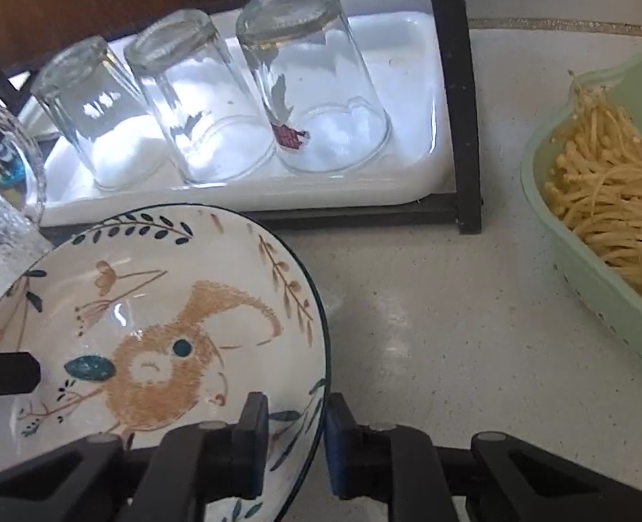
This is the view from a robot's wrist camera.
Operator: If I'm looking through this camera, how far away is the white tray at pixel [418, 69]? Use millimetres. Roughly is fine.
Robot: 269 mm
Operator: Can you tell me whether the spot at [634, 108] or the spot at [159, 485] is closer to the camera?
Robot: the spot at [159, 485]
